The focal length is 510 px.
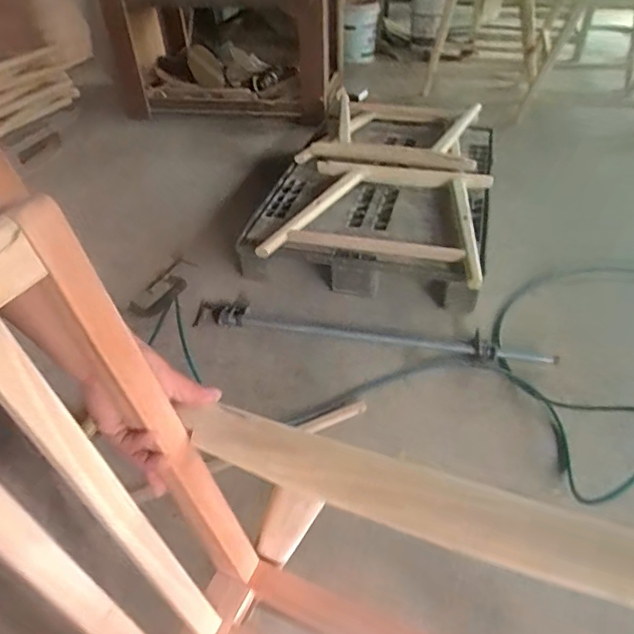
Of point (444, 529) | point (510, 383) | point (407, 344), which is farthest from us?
point (407, 344)

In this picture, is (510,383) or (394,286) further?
(394,286)

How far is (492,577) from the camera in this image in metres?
0.946

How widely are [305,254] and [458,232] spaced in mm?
470

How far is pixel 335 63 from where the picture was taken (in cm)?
245.0

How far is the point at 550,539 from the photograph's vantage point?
1.401 feet

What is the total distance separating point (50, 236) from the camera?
0.382 m

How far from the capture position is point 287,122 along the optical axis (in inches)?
90.97

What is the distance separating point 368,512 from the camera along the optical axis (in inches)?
18.48

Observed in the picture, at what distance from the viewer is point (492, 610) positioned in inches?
36.03

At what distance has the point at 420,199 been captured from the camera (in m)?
1.688

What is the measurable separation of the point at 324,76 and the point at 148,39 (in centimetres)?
98.8

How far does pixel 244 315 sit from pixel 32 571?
1.172 metres

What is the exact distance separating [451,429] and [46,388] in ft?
3.506

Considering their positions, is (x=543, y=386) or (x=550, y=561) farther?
(x=543, y=386)

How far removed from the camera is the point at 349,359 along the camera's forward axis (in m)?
1.399

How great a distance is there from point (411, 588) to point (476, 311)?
0.842 m

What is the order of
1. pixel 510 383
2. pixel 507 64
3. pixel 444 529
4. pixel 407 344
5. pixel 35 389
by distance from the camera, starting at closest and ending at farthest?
pixel 35 389 < pixel 444 529 < pixel 510 383 < pixel 407 344 < pixel 507 64

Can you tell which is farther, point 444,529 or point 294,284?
point 294,284

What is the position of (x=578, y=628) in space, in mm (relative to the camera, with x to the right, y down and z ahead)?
(442, 525, 853)

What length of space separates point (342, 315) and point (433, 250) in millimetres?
361

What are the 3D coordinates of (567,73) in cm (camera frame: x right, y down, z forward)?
(104.2, -101.0, 209.9)

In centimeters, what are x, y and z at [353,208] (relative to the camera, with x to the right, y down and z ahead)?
(12.2, -36.1, 168.0)
